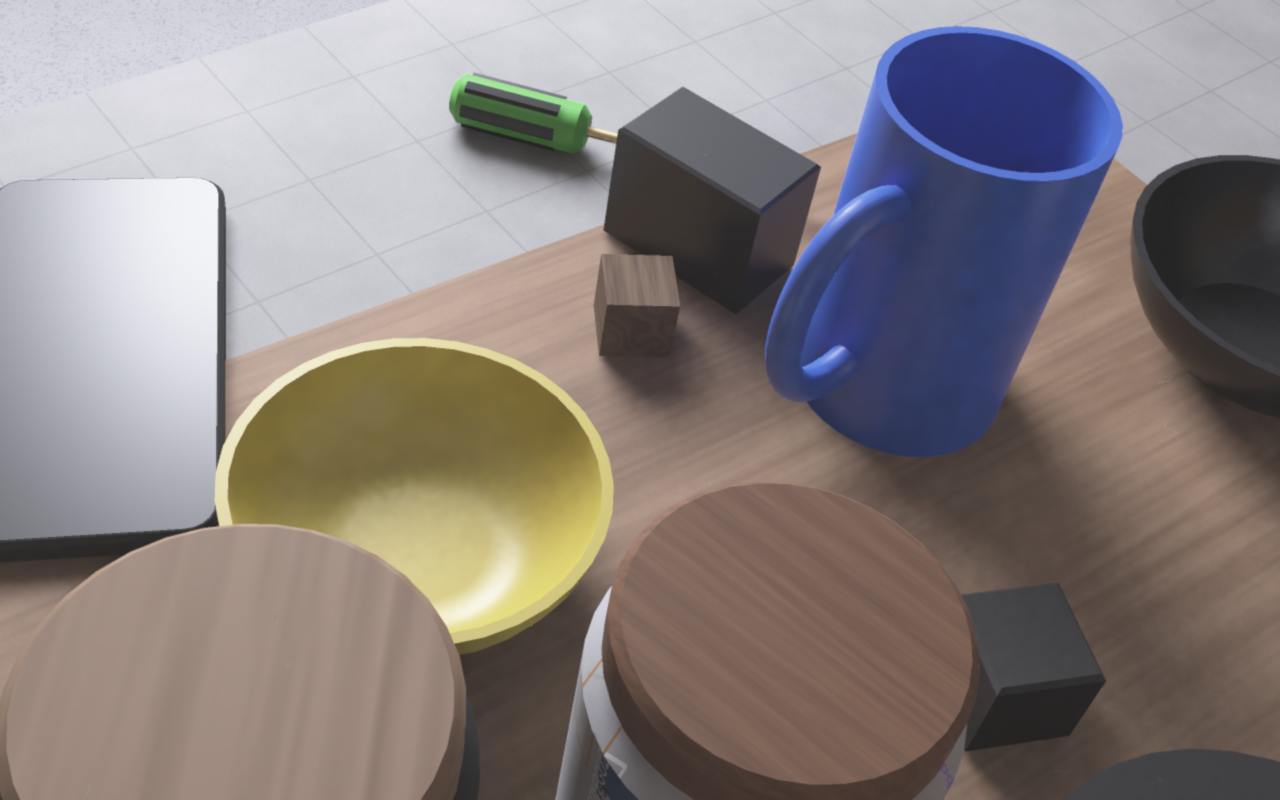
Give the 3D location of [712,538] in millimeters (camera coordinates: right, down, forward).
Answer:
(13, 25, 275)

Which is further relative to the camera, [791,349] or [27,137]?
[27,137]

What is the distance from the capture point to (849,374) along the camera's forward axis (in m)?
0.429

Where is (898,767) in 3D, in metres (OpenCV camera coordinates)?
(0.043, 0.061, 0.248)

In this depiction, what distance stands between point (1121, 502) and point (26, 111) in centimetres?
37.4

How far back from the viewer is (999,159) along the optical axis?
17.20 inches

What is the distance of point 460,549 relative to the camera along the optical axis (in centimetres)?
39.8

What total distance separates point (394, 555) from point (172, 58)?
4.714ft

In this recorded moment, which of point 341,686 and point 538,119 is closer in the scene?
point 341,686

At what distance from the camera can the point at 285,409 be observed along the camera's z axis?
396 millimetres

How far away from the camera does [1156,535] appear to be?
0.438 m

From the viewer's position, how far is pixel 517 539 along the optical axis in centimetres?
40.2

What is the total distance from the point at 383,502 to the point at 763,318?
0.142 metres

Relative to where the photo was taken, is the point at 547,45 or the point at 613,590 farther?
the point at 547,45

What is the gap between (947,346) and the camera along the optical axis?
41.2cm

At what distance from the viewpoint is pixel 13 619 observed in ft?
1.218

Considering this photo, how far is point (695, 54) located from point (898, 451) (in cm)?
20.2
